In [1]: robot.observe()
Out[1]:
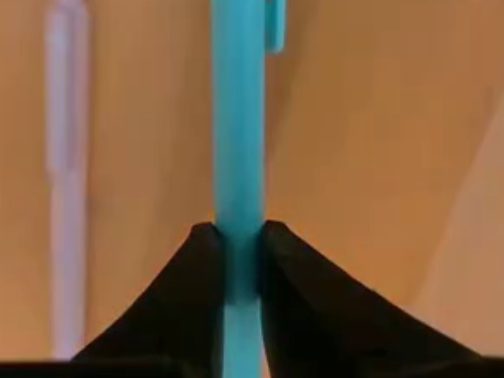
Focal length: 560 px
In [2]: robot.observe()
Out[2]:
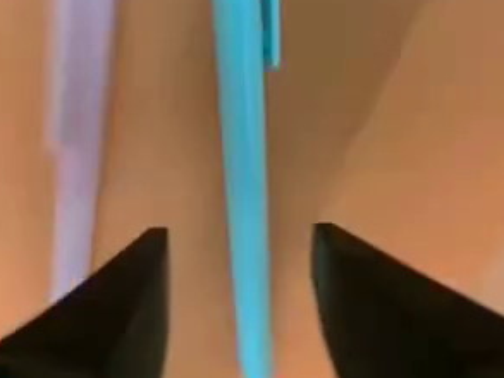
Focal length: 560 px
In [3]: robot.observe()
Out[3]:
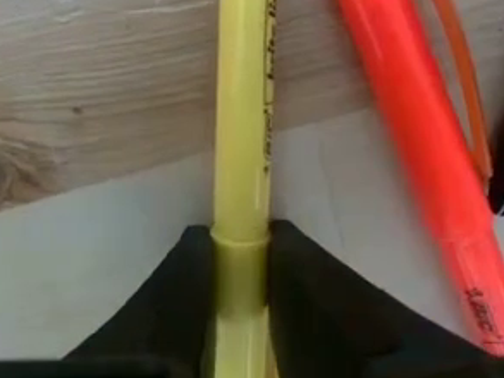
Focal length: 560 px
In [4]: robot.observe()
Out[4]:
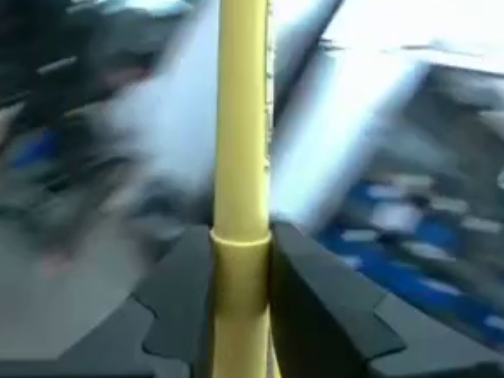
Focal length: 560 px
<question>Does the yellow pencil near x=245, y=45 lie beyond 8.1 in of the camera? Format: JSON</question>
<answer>{"value": false}</answer>
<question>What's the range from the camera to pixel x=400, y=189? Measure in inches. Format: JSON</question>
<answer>{"value_in": 131.7}</answer>
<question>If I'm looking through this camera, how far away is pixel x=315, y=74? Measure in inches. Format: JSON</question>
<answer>{"value_in": 124.4}</answer>
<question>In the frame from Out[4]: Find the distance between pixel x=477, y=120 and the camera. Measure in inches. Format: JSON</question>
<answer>{"value_in": 134.4}</answer>
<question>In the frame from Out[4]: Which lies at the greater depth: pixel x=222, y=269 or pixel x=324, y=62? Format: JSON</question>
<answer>{"value": "pixel x=324, y=62"}</answer>
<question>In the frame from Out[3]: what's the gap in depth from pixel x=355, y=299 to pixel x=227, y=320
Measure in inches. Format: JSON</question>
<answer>{"value_in": 1.0}</answer>
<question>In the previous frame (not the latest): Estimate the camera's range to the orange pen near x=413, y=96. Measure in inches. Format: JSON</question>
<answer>{"value_in": 3.7}</answer>
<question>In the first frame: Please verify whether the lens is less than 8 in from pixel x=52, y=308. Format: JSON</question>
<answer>{"value": true}</answer>
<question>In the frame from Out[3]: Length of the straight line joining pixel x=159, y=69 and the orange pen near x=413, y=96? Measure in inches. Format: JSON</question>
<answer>{"value_in": 1.7}</answer>
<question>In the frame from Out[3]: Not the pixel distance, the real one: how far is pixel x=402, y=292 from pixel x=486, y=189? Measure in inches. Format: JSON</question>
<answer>{"value_in": 1.0}</answer>
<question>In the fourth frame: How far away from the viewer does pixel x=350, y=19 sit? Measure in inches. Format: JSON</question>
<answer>{"value_in": 121.7}</answer>
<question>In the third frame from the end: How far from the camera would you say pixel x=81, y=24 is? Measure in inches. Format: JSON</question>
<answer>{"value_in": 4.2}</answer>
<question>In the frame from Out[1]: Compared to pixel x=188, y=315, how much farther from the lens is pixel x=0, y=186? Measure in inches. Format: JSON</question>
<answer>{"value_in": 2.6}</answer>
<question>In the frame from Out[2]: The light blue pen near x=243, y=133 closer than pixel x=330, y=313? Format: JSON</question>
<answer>{"value": false}</answer>
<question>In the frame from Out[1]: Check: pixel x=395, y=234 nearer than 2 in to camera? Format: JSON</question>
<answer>{"value": false}</answer>
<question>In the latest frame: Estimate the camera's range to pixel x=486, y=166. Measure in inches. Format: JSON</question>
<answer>{"value_in": 134.2}</answer>
